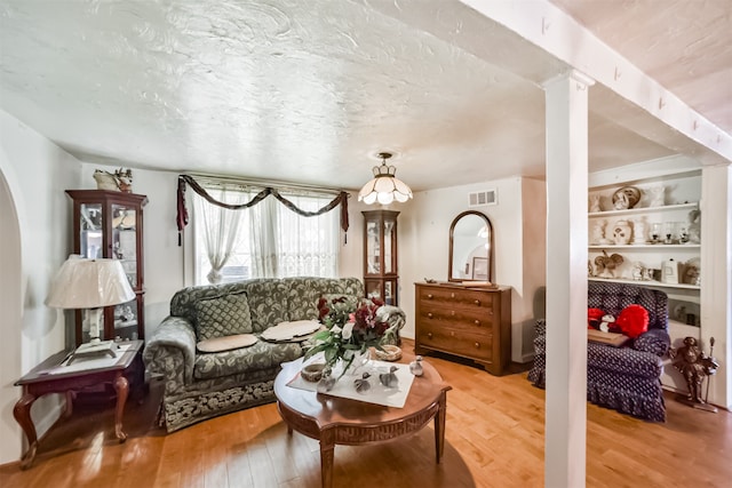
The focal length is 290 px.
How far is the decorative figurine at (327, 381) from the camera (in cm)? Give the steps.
Opposite edges: (330, 366), (322, 392)
Actual span ~ 16.3 cm
Apparent span = sqrt((330 - 322)**2 + (392 - 366)**2) = 27 px
Distance = focal length * actual span / apparent span = 290 * 16.3 / 27 = 175.1 cm
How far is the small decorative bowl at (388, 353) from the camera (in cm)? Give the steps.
Opposite edges: (374, 353), (402, 353)
Actual span ~ 21.8 cm
Apparent span = 402 - 374 = 28 px
Distance = focal length * actual span / apparent span = 290 * 21.8 / 28 = 225.8 cm
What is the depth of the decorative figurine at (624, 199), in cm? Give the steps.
Opposite edges: (612, 197), (641, 197)
Actual span ~ 31.3 cm
Apparent span = 641 - 612 = 29 px
Distance = focal length * actual span / apparent span = 290 * 31.3 / 29 = 313.0 cm
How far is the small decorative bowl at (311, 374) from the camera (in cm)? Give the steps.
Opposite edges: (300, 372), (323, 372)
Actual span ~ 15.4 cm
Apparent span = 323 - 300 = 23 px
Distance = focal length * actual span / apparent span = 290 * 15.4 / 23 = 194.2 cm
